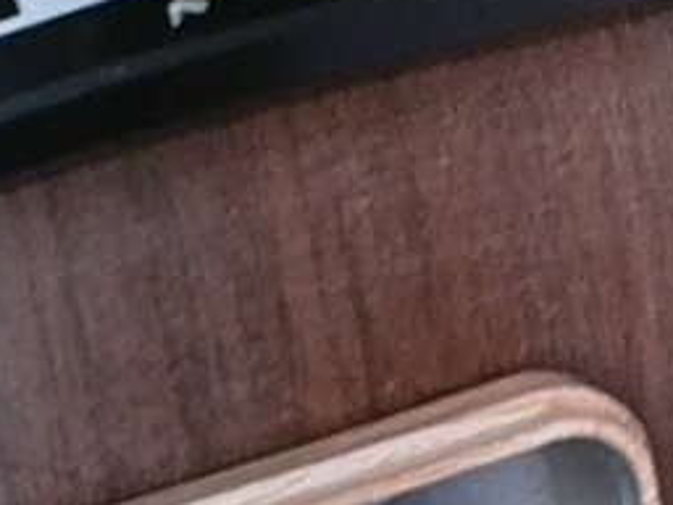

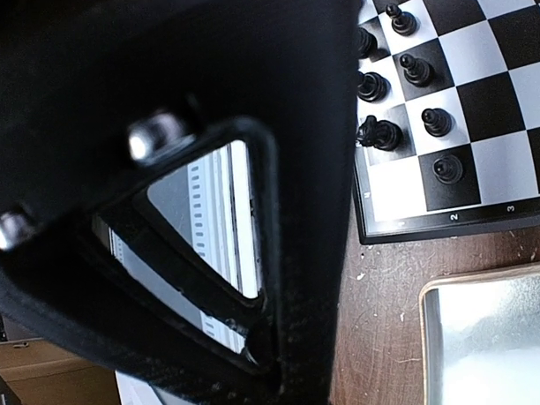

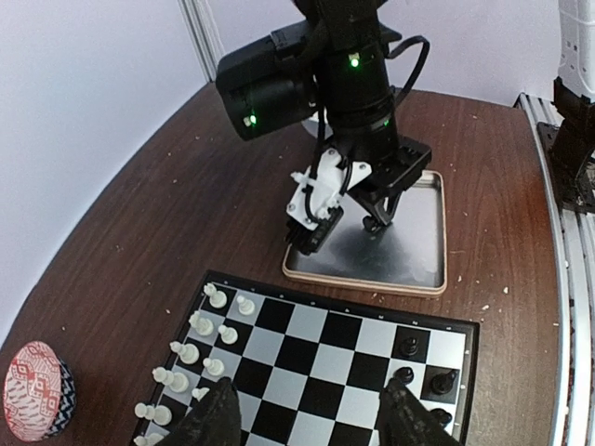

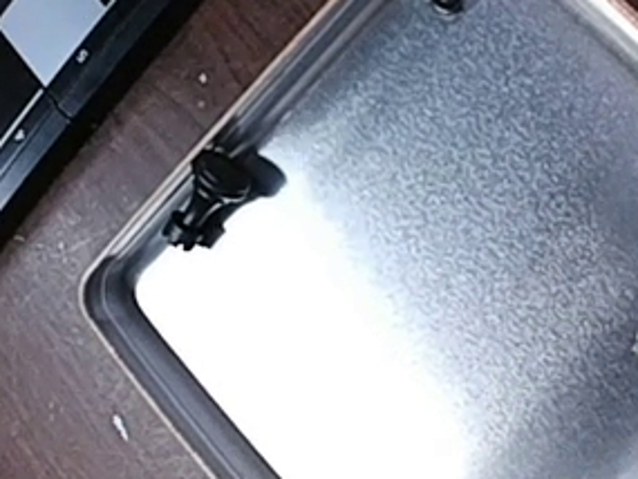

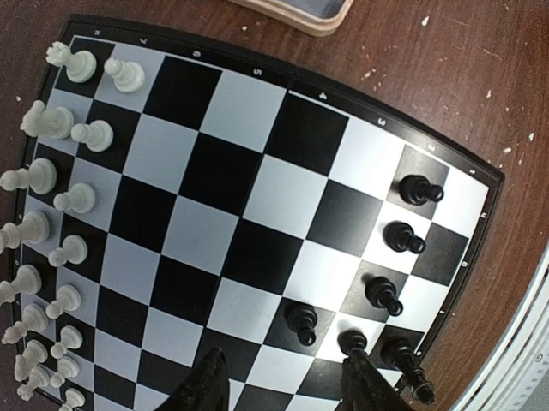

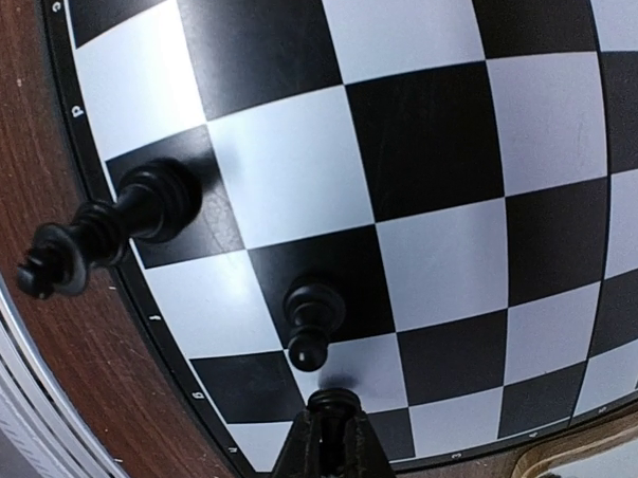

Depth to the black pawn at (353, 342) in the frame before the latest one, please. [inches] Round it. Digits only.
6

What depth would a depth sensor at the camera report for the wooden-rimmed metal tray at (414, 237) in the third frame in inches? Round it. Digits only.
13

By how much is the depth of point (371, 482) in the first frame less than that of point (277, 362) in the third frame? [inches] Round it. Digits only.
6

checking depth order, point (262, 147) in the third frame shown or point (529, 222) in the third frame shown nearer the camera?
point (529, 222) in the third frame shown

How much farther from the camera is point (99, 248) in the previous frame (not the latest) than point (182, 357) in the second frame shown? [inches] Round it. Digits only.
3

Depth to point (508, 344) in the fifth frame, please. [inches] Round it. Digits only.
7

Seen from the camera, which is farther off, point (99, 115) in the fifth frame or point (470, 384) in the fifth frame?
point (470, 384) in the fifth frame

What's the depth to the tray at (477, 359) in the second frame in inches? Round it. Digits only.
5

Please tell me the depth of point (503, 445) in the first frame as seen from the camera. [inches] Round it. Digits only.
4

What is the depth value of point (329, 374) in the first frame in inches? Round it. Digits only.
4

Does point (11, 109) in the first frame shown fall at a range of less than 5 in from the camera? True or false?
True.

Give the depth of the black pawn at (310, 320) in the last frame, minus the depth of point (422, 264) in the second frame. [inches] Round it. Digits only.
-3

